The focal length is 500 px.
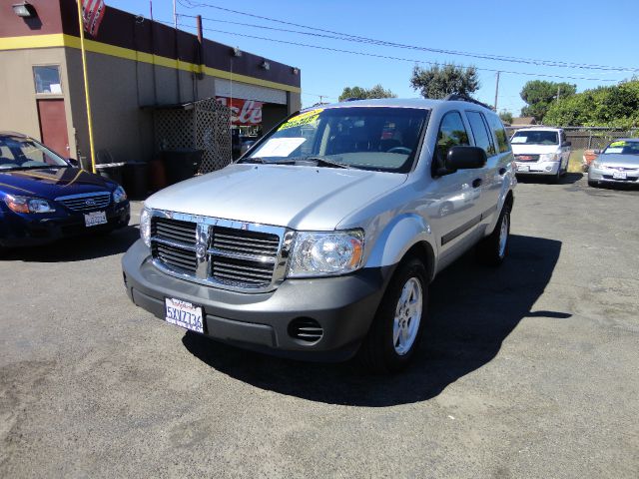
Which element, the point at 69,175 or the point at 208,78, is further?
the point at 208,78

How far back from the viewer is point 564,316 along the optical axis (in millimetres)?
4453

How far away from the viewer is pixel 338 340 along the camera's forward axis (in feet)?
8.84

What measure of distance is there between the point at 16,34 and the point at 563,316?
12.1 meters

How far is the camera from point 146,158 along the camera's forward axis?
13.8m

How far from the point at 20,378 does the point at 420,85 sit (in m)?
42.4

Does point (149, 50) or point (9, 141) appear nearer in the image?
point (9, 141)

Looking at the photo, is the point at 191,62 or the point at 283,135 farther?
the point at 191,62

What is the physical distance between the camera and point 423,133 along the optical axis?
383cm

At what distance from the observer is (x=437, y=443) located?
2.64 meters

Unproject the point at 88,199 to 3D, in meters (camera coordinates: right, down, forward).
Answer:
(-2.96, -0.52, 6.37)

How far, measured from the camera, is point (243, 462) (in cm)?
248

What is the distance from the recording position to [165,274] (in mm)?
3207

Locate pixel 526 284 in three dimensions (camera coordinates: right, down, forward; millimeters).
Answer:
(2246, 492, 5391)

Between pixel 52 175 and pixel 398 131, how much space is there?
507cm

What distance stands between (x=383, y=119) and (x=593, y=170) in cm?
1279

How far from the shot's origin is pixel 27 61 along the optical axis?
36.0 feet

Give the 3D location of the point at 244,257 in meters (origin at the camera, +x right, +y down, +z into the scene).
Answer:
(-0.43, 0.11, 2.86)

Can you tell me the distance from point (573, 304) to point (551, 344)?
1.15 meters

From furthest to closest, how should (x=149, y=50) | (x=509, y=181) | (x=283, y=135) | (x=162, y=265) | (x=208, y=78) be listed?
(x=208, y=78) > (x=149, y=50) > (x=509, y=181) > (x=283, y=135) > (x=162, y=265)

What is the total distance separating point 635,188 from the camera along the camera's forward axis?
582 inches

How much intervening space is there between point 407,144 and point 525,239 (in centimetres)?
466

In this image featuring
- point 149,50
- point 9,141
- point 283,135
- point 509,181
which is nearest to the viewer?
point 283,135
